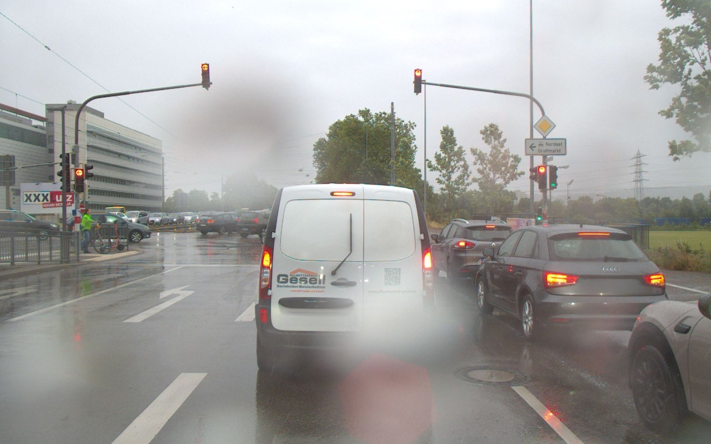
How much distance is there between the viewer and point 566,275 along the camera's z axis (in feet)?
24.2

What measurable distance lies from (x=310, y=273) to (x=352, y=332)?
2.10ft

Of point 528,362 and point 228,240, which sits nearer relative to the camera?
point 228,240

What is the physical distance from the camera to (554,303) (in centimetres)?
725

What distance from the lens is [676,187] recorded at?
71.1 feet

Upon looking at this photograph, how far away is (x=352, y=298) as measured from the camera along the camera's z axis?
572cm

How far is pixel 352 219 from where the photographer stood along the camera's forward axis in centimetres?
579

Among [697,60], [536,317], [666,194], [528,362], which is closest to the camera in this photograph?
[528,362]

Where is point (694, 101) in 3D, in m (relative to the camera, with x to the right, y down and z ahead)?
(9.46, -3.22, 17.38)

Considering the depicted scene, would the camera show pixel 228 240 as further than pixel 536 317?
No

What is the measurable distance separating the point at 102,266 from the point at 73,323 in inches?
85.9

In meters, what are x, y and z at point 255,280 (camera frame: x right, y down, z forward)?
(-0.92, 0.51, 5.77)

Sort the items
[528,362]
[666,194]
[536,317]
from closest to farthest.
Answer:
[528,362]
[536,317]
[666,194]

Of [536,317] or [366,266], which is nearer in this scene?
[366,266]

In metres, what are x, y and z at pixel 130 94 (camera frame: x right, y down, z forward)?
(-8.21, -4.41, 22.92)

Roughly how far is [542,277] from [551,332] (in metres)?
0.62

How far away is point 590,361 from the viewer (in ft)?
23.5

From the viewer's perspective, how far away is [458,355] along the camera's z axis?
573cm

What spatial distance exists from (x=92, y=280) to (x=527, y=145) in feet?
55.1

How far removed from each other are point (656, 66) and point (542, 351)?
1270cm

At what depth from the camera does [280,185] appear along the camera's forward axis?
5.93 meters

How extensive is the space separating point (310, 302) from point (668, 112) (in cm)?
1616

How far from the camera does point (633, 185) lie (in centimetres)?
2228
